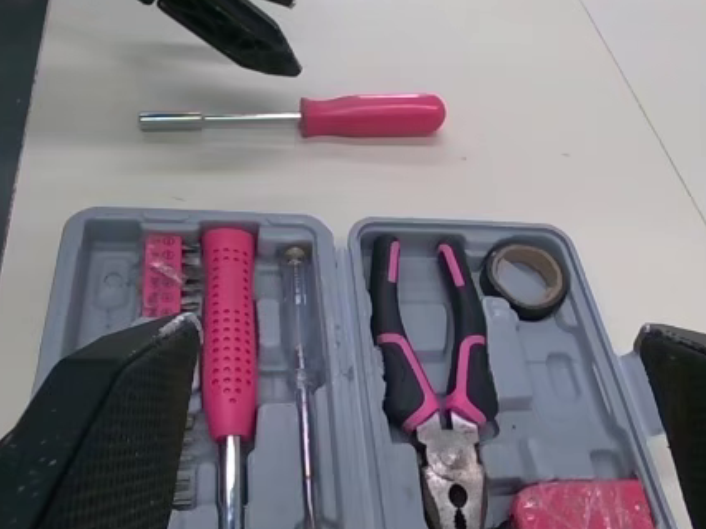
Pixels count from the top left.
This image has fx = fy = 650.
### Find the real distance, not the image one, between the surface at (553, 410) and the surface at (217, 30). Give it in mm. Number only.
243

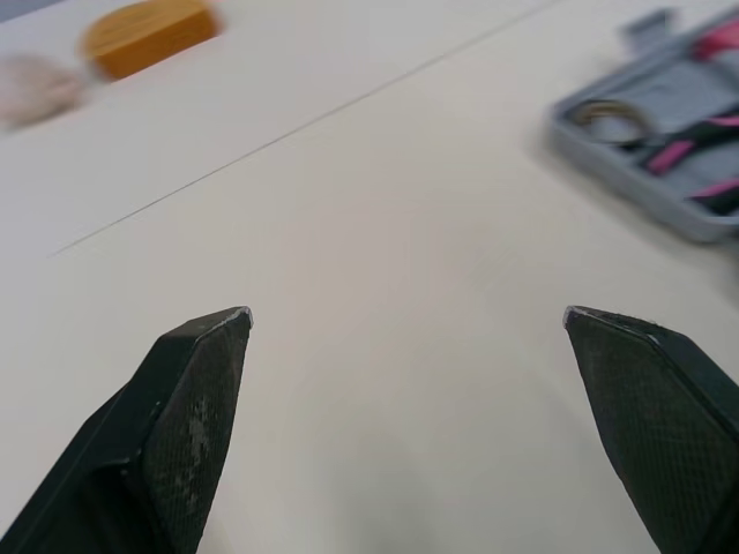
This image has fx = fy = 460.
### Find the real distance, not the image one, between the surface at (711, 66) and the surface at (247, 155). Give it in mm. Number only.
310

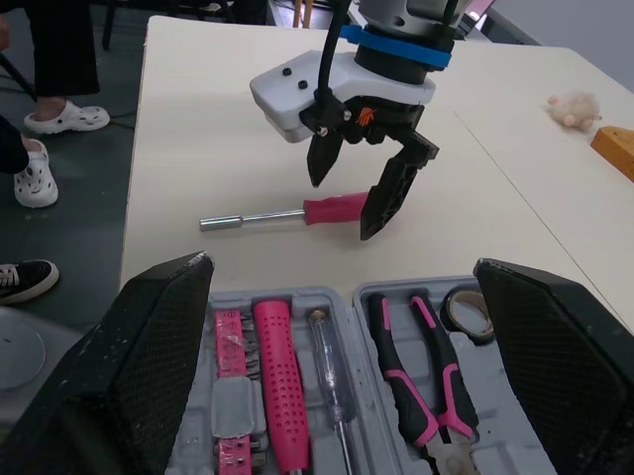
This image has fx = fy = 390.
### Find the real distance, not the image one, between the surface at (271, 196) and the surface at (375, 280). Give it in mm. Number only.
123

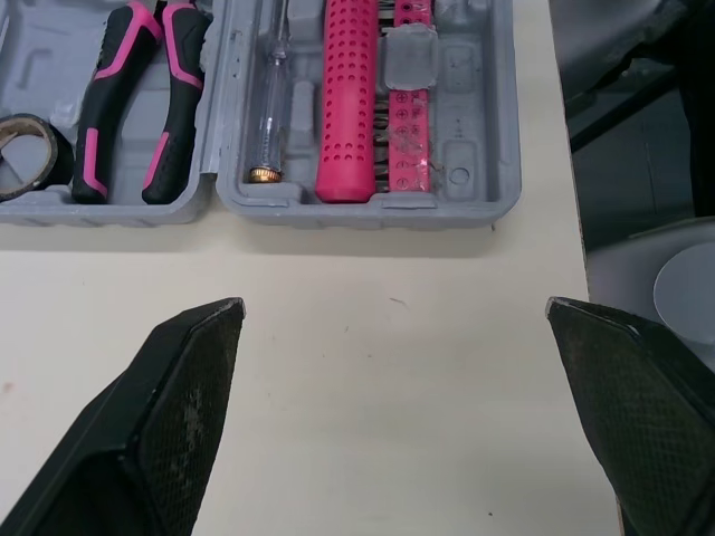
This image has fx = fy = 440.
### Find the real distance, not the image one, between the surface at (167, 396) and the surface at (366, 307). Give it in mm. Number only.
121

